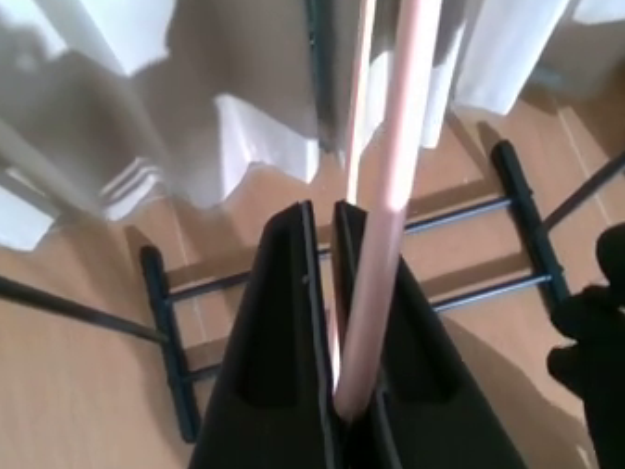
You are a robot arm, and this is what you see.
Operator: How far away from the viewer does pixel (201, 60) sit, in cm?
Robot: about 82.5 cm
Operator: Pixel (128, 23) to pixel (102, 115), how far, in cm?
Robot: about 29.1 cm
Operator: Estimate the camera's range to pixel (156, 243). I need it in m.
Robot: about 1.269 m
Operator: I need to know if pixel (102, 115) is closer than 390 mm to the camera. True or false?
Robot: false
